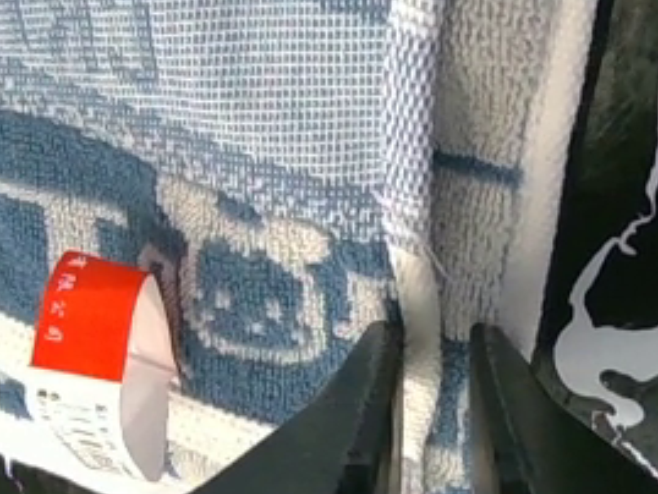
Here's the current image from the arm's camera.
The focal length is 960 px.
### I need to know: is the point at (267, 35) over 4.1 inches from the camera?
Yes

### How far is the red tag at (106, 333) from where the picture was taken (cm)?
Somewhere near 15.7 centimeters.

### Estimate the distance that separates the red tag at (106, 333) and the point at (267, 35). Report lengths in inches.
About 2.2 inches.

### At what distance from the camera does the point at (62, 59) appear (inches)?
Roughly 6.2 inches from the viewpoint.

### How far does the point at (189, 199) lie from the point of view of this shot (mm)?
Roughly 159 millimeters from the viewpoint.

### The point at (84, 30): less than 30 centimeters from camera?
Yes

